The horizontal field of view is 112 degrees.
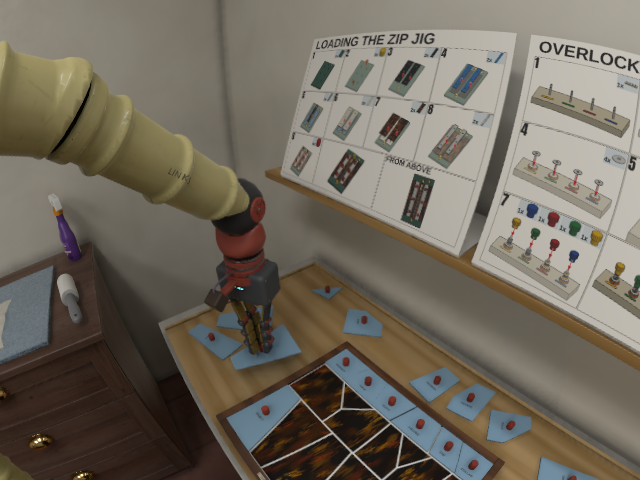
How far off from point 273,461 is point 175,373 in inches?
50.00

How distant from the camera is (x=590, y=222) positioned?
0.860 ft

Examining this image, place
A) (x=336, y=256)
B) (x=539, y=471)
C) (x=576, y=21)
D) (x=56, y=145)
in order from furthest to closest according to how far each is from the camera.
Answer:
1. (x=336, y=256)
2. (x=539, y=471)
3. (x=576, y=21)
4. (x=56, y=145)

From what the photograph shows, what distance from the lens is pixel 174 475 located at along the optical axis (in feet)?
3.241

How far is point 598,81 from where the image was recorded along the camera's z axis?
0.777 ft

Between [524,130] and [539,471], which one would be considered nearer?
[524,130]

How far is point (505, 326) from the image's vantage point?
524 millimetres

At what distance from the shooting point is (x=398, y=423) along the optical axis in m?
0.477

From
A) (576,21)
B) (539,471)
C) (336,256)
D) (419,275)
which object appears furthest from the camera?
(336,256)

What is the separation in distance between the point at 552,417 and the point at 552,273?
386 millimetres

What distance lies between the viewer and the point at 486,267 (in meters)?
0.359

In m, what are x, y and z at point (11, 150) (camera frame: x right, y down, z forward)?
(-0.216, -0.063, 0.152)

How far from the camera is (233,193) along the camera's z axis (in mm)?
384

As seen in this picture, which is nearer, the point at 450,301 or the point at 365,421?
the point at 365,421

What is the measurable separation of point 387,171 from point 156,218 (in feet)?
3.249

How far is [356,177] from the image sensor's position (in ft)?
1.700

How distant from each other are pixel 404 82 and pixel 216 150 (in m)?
0.932

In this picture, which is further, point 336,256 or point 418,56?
point 336,256

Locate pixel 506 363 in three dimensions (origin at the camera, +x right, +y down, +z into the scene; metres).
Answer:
(0.364, 0.241, 0.539)

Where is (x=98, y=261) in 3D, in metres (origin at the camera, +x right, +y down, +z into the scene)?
(-0.838, 0.081, 1.047)

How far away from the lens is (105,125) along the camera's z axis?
21.0cm

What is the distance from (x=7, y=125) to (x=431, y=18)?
1.867ft

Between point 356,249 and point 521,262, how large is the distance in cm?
51.2
